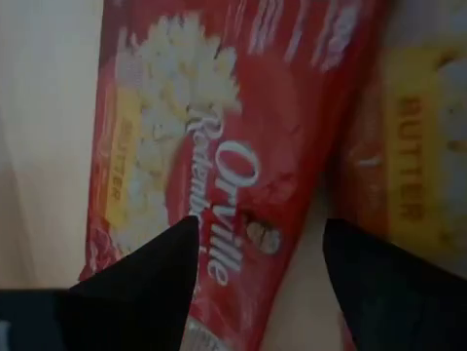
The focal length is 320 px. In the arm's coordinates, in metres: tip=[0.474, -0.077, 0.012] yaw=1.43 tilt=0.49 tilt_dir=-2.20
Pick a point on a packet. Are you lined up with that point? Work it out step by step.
Packet: pixel (440, 172)
Going straight down, the gripper lands at: (266, 233)
Gap right in the image ≈ 0.050 m
Gap up in the image ≈ 0.023 m
Image right, in the arm's axes = (cos(yaw), sin(yaw)) = (cos(1.43), sin(1.43)) = (0.140, 0.990)
Image up, in the arm's axes = (-sin(yaw), cos(yaw)) = (-0.990, 0.140)
Move = gap right * image right + gap up * image up = 0.050 * (0.140, 0.990) + 0.023 * (-0.990, 0.140) = (-0.016, 0.053) m
Target = tip + move = (0.474, -0.077) + (-0.016, 0.053) = (0.458, -0.024) m
Distance to move = sqrt((-0.016)^2 + 0.053^2) = 0.055 m
Lined up (within 0.02 m)? 0.055 >= 0.02, so no
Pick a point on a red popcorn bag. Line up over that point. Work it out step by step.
Red popcorn bag: pixel (228, 84)
Going straight down, the gripper lands at: (266, 233)
Gap right in the image ≈ -0.011 m
Gap up in the image ≈ 0.050 m
Image right, in the arm's axes = (cos(yaw), sin(yaw)) = (cos(1.43), sin(1.43)) = (0.140, 0.990)
Image up, in the arm's axes = (-sin(yaw), cos(yaw)) = (-0.990, 0.140)
Move = gap right * image right + gap up * image up = -0.011 * (0.140, 0.990) + 0.050 * (-0.990, 0.140) = (-0.051, -0.004) m
Target = tip + move = (0.474, -0.077) + (-0.051, -0.004) = (0.423, -0.081) m
Distance to move = sqrt((-0.051)^2 + (-0.004)^2) = 0.051 m
Already lined up (within 0.02 m)? 0.051 >= 0.02, so no
